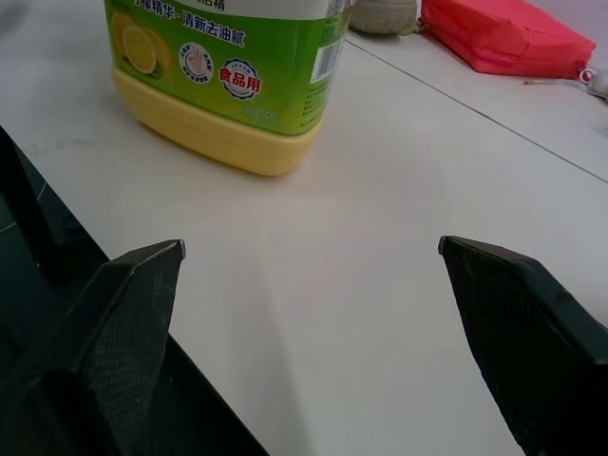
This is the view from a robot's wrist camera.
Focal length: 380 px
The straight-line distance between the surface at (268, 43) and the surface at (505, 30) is forty-one centimetres.
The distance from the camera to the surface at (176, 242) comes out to ten centimetres.
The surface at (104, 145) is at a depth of twenty-three centimetres.
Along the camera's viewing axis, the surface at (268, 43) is eighteen centimetres out.
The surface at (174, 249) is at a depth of ten centimetres.
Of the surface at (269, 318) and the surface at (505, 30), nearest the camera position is the surface at (269, 318).
